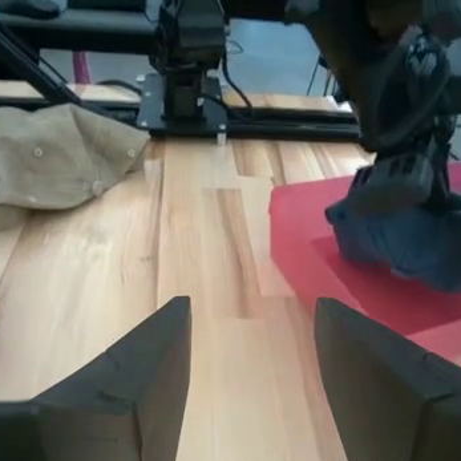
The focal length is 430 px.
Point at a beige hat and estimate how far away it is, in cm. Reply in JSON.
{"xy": [48, 157], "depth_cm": 44.1}
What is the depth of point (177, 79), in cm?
57.0
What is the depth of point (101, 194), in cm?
48.3
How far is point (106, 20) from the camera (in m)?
0.81
